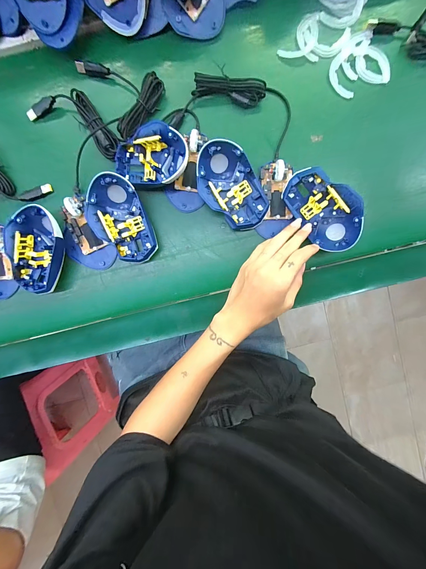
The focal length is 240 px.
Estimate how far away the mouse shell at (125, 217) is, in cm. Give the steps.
Opposite edges: (99, 173), (140, 263)
Real span: about 14.0 cm
Span in the image = sqrt((140 - 99)^2 + (263 - 173)^2) = 99 px
Depth = focal length * real span / span in the image = 240 * 14.0 / 99 = 33.9 cm
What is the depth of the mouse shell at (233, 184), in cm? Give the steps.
Opposite edges: (208, 141), (252, 229)
Real span: about 13.8 cm
Span in the image = sqrt((252 - 208)^2 + (229 - 141)^2) = 98 px
Depth = focal length * real span / span in the image = 240 * 13.8 / 98 = 33.8 cm
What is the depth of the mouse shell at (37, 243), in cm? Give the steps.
Opposite edges: (22, 207), (48, 293)
Real span: about 13.0 cm
Span in the image = sqrt((48 - 22)^2 + (293 - 207)^2) = 90 px
Depth = focal length * real span / span in the image = 240 * 13.0 / 90 = 34.7 cm
